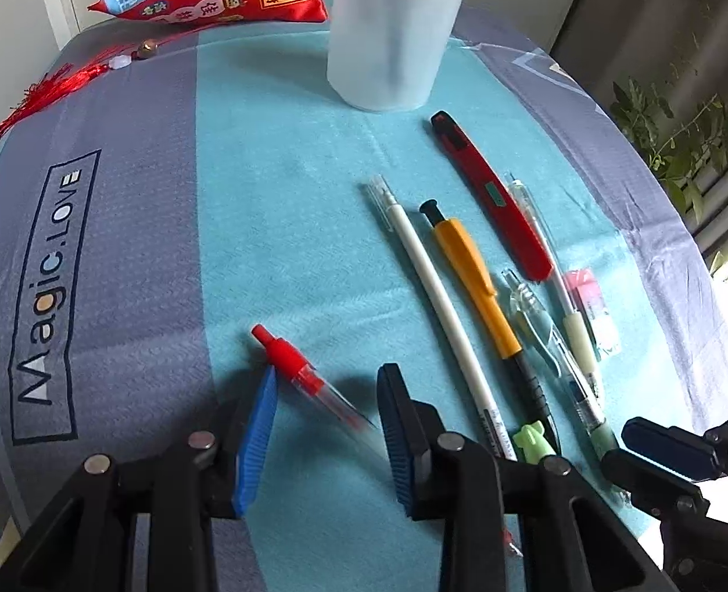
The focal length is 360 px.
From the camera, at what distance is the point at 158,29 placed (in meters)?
0.229

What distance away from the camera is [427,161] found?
19.0cm

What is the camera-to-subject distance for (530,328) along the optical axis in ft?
0.477

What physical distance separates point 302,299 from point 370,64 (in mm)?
143

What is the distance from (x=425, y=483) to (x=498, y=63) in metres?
0.362

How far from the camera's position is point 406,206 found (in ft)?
0.563

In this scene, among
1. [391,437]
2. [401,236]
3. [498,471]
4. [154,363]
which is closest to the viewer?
[498,471]

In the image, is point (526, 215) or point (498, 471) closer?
point (498, 471)

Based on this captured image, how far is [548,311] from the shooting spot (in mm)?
159

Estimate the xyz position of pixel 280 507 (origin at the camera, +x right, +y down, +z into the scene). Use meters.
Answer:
(-0.027, 0.073, 0.105)

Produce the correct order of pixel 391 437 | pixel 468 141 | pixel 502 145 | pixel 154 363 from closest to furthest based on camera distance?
pixel 391 437 → pixel 154 363 → pixel 468 141 → pixel 502 145

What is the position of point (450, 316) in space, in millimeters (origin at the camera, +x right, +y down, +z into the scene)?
(35, 8, 142)

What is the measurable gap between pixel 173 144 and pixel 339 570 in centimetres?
21.9

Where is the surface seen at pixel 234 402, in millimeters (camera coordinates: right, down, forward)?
(-37, 31, 94)

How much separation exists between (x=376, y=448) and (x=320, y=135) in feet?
0.531

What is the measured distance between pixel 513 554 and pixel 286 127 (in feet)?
0.790

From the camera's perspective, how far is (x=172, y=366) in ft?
0.386

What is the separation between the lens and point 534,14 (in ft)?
1.849

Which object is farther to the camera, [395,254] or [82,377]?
[395,254]

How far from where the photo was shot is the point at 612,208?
21.0cm

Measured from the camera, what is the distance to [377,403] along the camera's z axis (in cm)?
12.0

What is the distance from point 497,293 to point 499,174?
85mm
